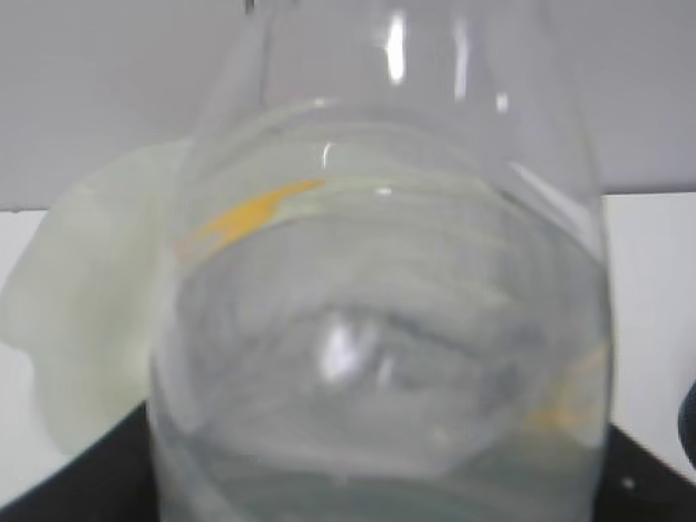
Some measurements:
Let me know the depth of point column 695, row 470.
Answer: About 28.9 cm.
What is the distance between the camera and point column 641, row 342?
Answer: 34.2 cm, roughly.
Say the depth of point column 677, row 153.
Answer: That's 43.3 cm.
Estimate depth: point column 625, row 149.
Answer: 42.7 cm from the camera.
